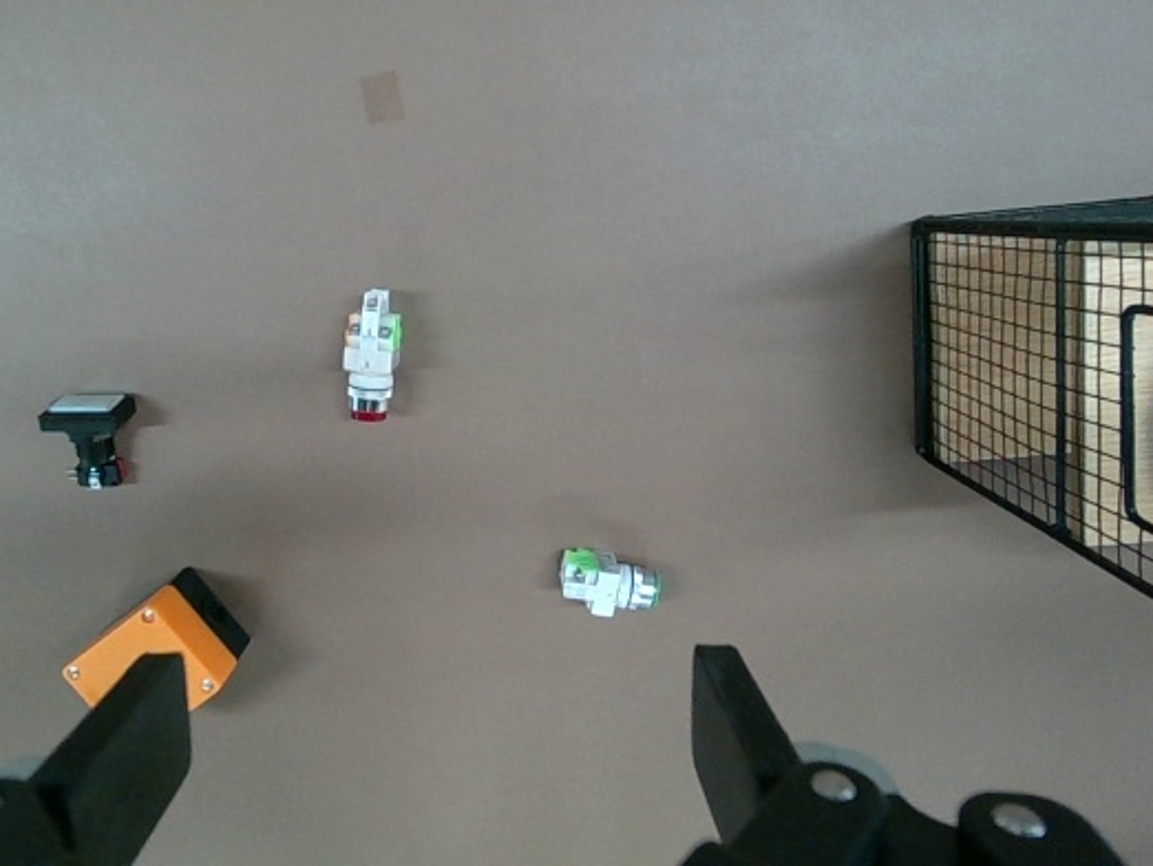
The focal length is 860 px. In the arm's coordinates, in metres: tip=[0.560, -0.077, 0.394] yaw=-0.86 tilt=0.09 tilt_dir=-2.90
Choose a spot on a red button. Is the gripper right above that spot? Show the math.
Red button: pixel (372, 356)
Where the gripper would land: (508, 337)
Error right in the picture: about -0.083 m
Error up in the picture: about -0.005 m
Picture right, in the arm's axes = (cos(yaw), sin(yaw)) = (cos(-0.86), sin(-0.86)) = (0.652, -0.758)
Picture up, in the arm's axes = (-sin(yaw), cos(yaw)) = (0.758, 0.652)
Move = error right * picture right + error up * picture up = -0.083 * (0.652, -0.758) + (-0.005) * (0.758, 0.652) = (-0.058, 0.060) m
New position = tip + move = (0.560, -0.077) + (-0.058, 0.060) = (0.502, -0.017) m
Distance to move = sqrt((-0.058)^2 + 0.060^2) = 0.083 m
Lined up (within 0.02 m)? 0.083 >= 0.02, so no
